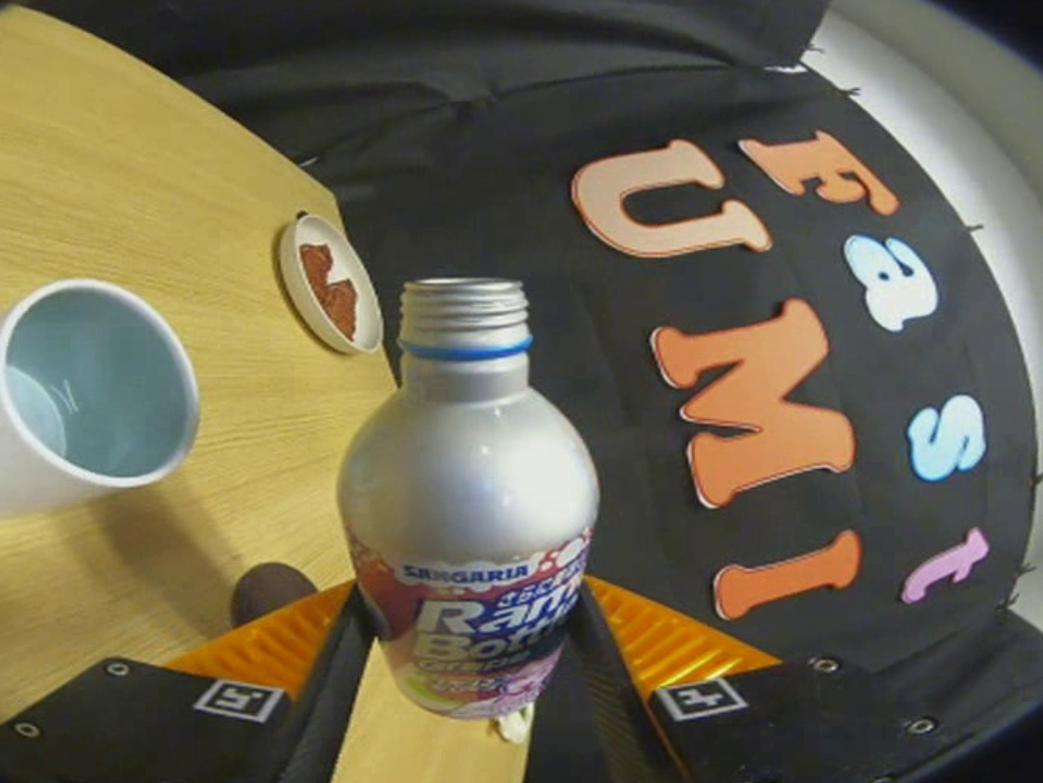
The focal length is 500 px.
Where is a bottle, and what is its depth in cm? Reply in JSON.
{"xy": [469, 477], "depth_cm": 10.3}
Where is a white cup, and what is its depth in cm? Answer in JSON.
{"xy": [80, 410], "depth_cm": 17.8}
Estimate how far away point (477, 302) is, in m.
0.101
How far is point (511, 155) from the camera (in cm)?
73.9
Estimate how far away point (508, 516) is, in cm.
10.3
